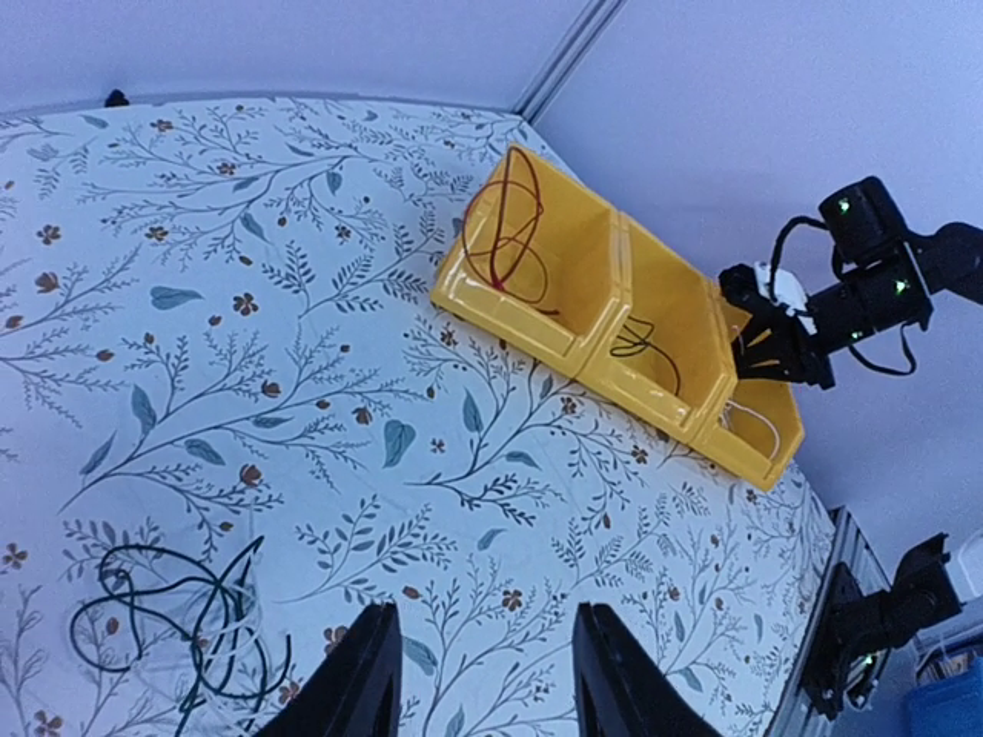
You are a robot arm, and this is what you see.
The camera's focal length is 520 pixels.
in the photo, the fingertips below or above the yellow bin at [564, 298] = below
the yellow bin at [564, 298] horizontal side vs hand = right
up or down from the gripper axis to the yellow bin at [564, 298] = down
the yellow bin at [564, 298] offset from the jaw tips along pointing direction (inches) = 14
